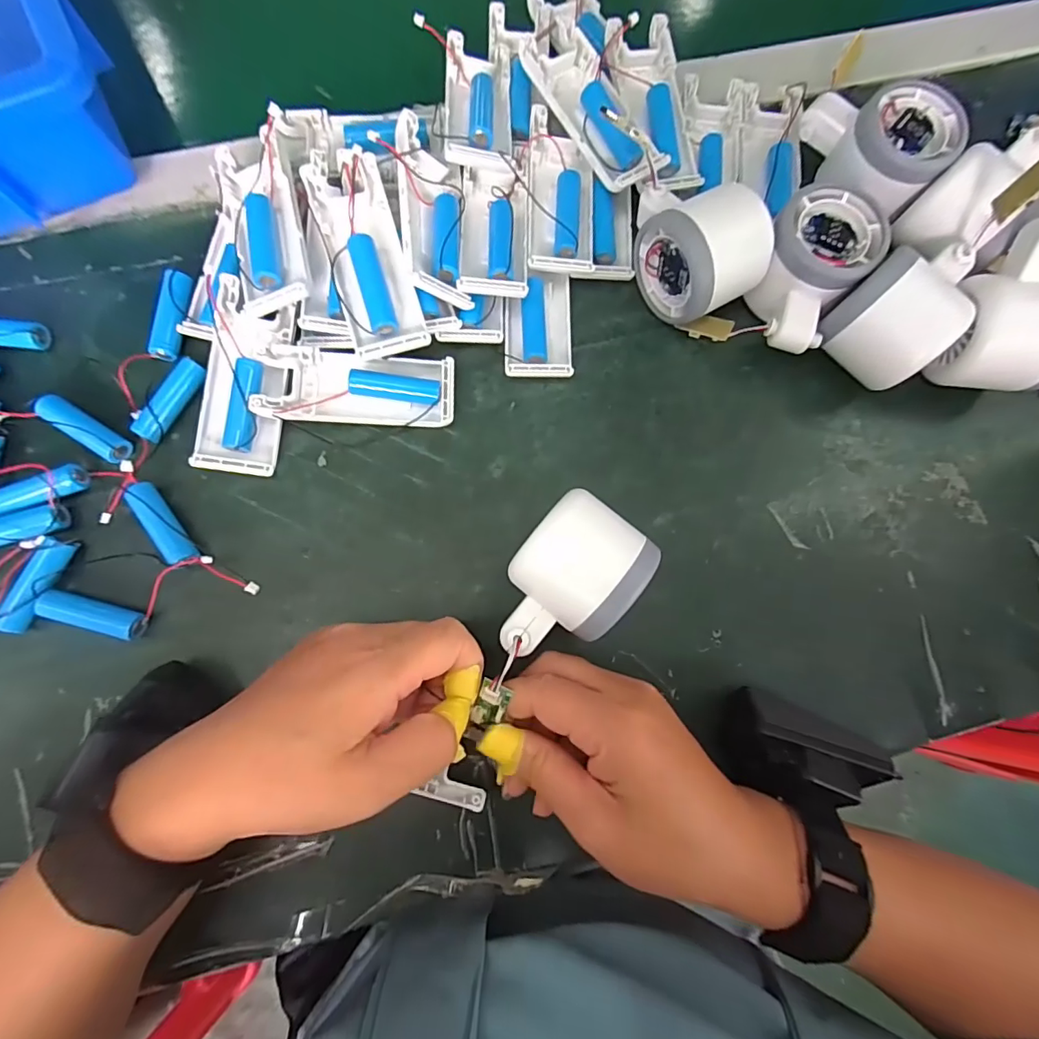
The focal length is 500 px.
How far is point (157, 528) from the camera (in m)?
0.258
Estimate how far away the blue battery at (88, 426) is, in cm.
27.0
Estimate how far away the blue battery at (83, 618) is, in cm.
25.5
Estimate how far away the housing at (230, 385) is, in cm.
27.3
